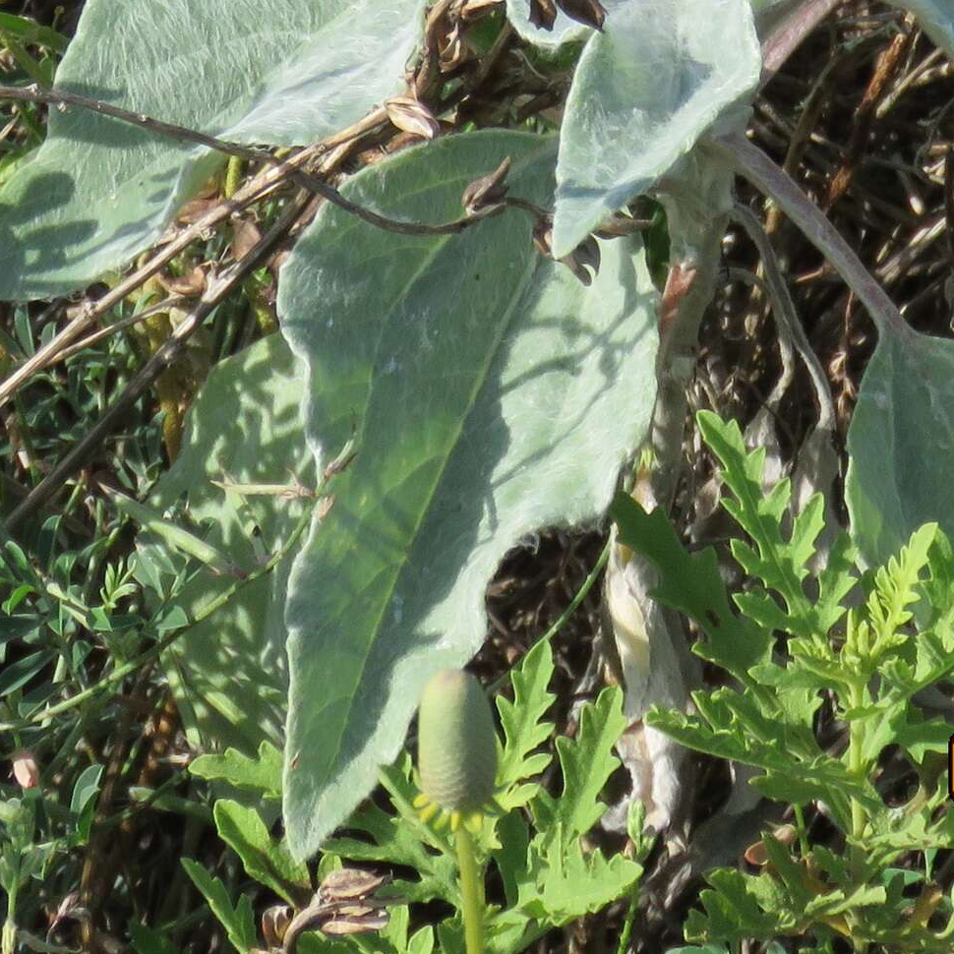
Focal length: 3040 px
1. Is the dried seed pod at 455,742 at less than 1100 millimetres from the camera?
Yes.
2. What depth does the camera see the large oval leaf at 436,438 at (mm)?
Approximately 532 millimetres.
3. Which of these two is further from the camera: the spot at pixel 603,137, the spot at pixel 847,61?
The spot at pixel 847,61 is the more distant one.
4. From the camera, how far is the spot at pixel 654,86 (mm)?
The depth is 511 millimetres.
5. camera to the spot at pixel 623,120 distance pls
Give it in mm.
497 millimetres, roughly.
